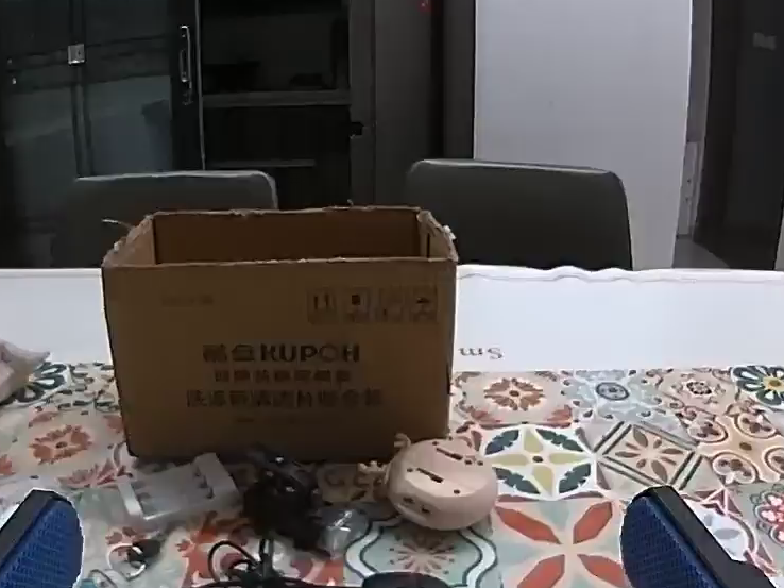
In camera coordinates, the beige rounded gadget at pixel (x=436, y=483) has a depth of 38 cm.
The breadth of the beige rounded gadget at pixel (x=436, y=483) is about 7 cm.
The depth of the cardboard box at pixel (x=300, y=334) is 41 cm.
